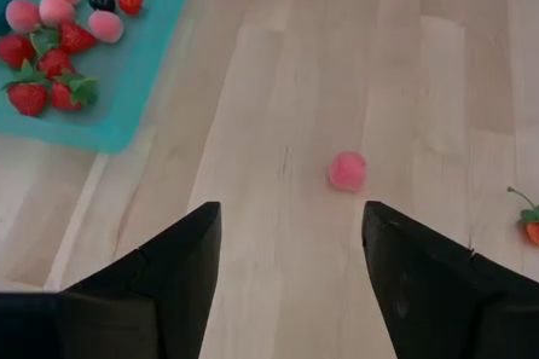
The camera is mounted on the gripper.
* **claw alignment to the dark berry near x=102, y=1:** Left 17.4 cm, up 6.6 cm
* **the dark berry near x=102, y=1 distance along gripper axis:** 33.6 cm
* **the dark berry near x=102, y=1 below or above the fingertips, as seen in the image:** Above
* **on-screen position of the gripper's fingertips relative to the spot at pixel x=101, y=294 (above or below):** Above
